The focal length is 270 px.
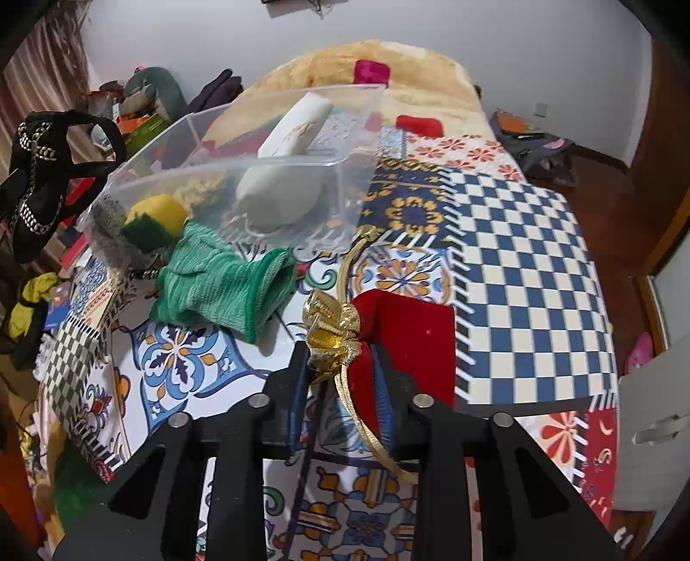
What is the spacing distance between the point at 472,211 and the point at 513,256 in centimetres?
5.0

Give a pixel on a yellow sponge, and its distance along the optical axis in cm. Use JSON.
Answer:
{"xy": [155, 214], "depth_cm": 14.8}

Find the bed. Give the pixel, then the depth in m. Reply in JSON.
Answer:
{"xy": [518, 242], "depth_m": 0.161}

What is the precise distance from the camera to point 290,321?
0.151m

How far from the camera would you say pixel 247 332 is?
13.2 cm

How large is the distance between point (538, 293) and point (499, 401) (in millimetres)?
77

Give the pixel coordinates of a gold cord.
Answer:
(349,259)

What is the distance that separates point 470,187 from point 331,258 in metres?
0.139

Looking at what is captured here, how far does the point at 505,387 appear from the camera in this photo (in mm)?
113

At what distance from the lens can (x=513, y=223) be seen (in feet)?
0.560

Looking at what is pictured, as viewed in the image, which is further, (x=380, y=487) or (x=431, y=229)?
(x=431, y=229)

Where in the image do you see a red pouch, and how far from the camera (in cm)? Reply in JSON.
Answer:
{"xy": [410, 337], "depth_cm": 13.1}

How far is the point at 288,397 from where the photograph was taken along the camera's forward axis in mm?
80

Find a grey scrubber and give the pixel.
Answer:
[108, 233]

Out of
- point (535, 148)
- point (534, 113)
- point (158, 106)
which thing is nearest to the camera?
point (535, 148)

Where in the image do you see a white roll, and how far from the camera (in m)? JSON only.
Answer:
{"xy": [285, 173], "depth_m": 0.124}

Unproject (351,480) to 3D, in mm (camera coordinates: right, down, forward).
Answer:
(6, 89, 99)

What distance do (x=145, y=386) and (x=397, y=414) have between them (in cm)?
16.7

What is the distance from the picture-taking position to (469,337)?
13.2cm

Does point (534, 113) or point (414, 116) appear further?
point (534, 113)

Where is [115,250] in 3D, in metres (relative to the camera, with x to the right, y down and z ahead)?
(-0.198, -0.032, 0.176)

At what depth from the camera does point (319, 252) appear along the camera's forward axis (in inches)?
6.99

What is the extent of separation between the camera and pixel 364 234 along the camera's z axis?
17.8cm
